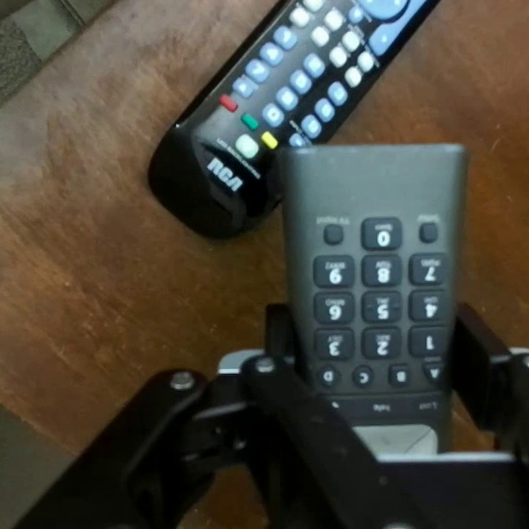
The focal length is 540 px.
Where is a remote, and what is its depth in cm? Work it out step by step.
Pixel: (283, 94)
Edges: (236, 51), (335, 131)
Apparent span = √((335 − 236)² + (131 − 51)²) = 127 px
Actual span ≈ 4.8 cm
Distance = focal length × actual span / apparent span = 540 × 4.8 / 127 = 20.4 cm
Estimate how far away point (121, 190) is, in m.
0.20
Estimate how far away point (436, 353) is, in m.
0.15
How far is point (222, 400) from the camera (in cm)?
11.9
